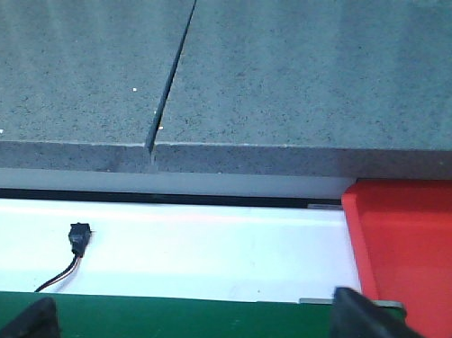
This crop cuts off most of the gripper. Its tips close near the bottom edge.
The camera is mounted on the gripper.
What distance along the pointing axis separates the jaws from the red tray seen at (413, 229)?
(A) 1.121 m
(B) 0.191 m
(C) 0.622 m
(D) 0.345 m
(D) 0.345 m

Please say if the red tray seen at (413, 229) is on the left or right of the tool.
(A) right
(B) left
(A) right

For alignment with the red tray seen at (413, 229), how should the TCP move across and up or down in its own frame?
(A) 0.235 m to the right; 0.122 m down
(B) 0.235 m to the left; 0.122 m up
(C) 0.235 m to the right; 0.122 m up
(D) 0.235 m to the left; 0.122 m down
(A) 0.235 m to the right; 0.122 m down

